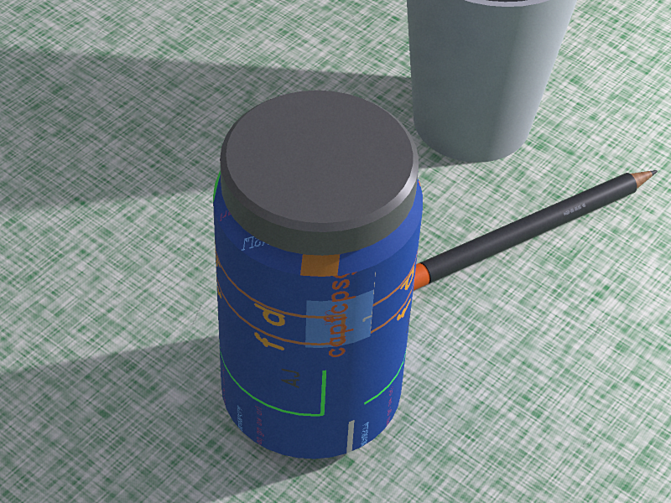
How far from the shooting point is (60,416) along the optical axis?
55.1 centimetres

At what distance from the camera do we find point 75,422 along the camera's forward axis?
0.55m

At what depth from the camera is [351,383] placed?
504mm

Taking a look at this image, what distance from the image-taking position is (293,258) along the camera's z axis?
45.6cm

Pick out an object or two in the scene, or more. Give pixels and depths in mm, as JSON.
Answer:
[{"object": "jar", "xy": [315, 270], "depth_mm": 456}]

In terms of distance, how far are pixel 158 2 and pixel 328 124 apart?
270 millimetres

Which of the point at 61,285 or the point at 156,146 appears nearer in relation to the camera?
the point at 61,285

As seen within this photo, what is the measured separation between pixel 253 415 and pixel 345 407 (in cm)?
3.6

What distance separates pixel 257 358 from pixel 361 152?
0.08m

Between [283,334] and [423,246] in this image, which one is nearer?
[283,334]

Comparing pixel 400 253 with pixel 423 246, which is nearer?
pixel 400 253

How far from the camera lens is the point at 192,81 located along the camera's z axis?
0.68 metres

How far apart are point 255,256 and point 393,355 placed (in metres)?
0.08

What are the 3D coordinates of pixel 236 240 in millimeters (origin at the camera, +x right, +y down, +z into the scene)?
(-32, -4, 463)

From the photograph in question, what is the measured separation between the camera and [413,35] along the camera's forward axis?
0.61 meters

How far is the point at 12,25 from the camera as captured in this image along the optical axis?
700 mm

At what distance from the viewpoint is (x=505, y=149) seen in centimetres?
64.7

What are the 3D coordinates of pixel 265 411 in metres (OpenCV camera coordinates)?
(-0.025, 0.058, 0.520)
